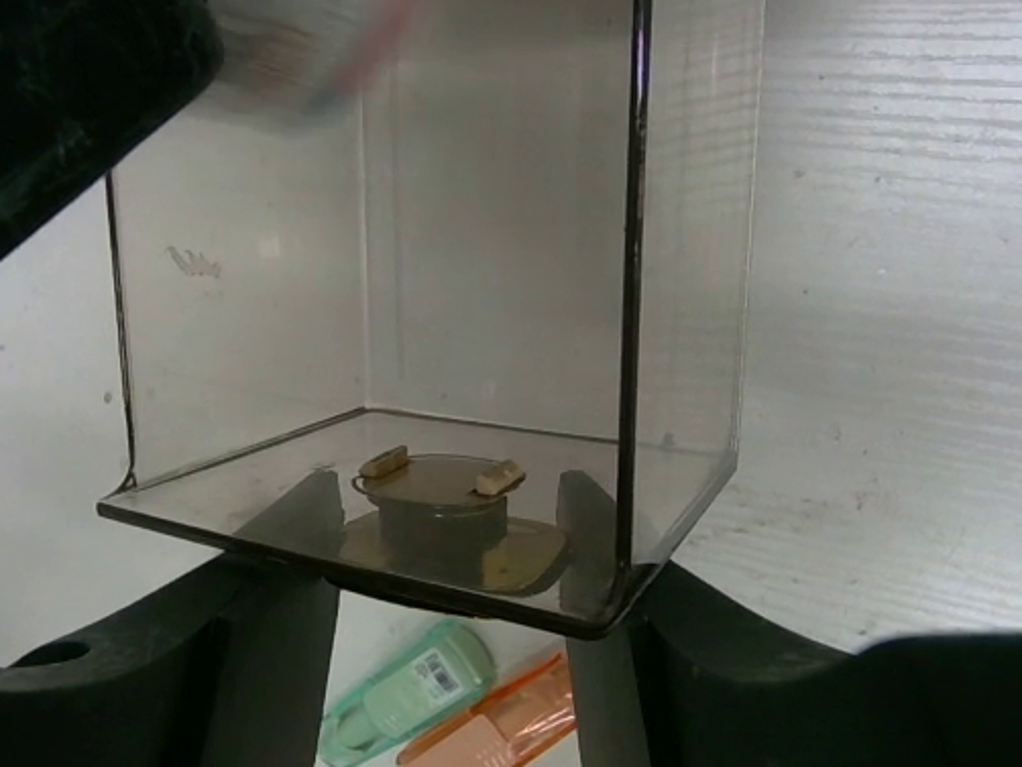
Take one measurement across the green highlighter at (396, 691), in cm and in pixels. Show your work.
Actual span: about 2.5 cm
Opposite edges: (381, 669), (423, 732)
Apparent span = sqrt((423 - 381)^2 + (732 - 669)^2) = 76 px
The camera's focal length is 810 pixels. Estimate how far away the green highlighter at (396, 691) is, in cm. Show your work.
Distance from the camera = focal length * actual span / apparent span = 810 * 2.5 / 76 = 26.6 cm
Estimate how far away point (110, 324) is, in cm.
32.1
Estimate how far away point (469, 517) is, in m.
0.121
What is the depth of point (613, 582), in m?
0.096
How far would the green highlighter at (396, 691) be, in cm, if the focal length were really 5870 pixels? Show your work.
Distance from the camera = focal length * actual span / apparent span = 5870 * 2.5 / 76 = 193.1 cm
